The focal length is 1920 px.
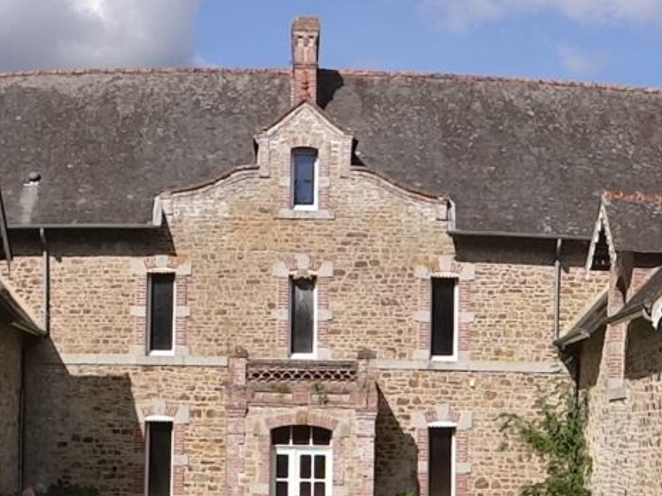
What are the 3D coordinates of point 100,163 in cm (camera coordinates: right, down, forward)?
(-310, -114, 2589)

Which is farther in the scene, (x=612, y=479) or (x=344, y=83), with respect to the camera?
(x=344, y=83)

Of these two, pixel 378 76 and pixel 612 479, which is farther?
pixel 378 76

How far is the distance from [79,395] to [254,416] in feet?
8.12

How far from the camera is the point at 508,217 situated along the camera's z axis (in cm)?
2482

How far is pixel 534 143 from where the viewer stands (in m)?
26.7

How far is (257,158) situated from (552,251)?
4007 millimetres

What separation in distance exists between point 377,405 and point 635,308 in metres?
4.54

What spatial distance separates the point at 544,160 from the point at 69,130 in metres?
6.56

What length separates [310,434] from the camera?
2405 cm

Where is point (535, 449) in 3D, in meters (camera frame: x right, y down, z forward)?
(2.62, 2.59, 24.53)

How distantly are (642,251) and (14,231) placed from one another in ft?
26.4

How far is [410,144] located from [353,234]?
92.9 inches

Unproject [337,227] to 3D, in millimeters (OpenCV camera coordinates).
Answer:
(85, -262, 24482)

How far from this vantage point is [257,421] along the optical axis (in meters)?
23.6

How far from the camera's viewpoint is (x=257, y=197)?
24.5 m

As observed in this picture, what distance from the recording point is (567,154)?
26.6m

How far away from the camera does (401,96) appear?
2724 cm

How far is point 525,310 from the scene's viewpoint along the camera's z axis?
24.8 m

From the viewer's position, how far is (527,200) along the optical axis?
83.0 ft

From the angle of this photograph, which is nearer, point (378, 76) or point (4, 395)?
point (4, 395)
